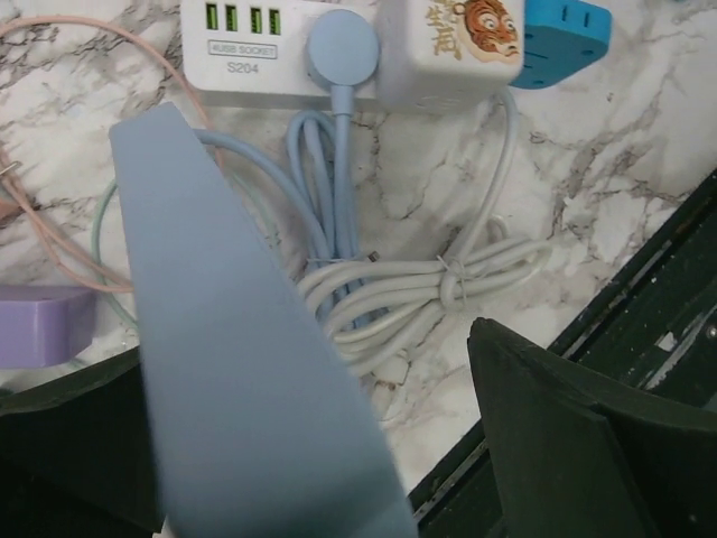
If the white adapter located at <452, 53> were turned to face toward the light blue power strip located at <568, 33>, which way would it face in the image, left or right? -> Right.
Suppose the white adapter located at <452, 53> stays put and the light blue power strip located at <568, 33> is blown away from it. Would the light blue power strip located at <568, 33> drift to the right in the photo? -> Yes.
